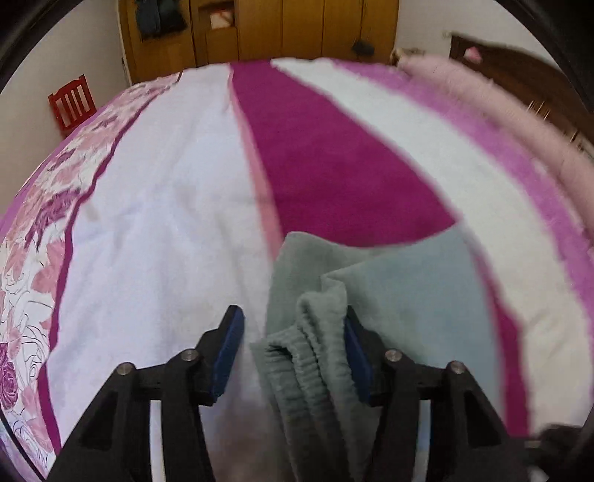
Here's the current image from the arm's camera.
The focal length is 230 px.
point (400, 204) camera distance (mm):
195
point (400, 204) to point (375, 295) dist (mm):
116
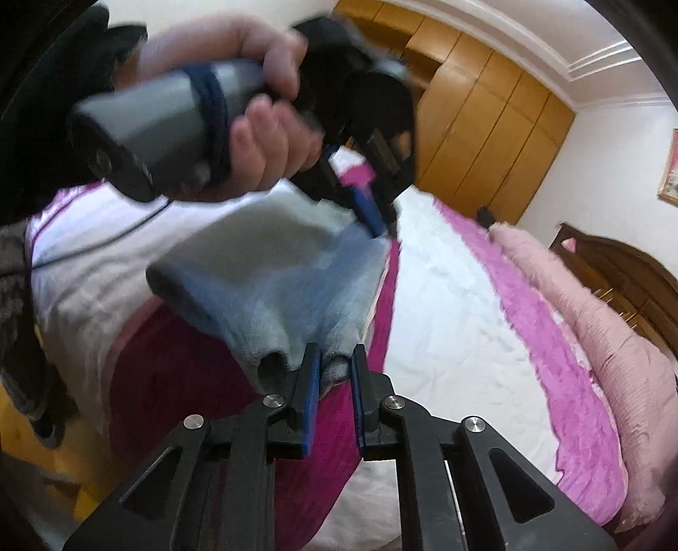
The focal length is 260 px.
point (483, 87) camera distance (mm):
1811
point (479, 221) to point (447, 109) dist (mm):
1262
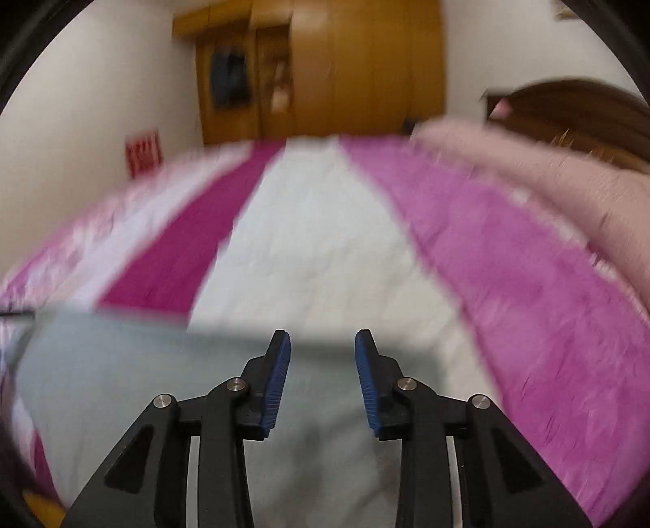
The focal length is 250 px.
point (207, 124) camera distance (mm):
2596
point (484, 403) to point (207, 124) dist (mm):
3586
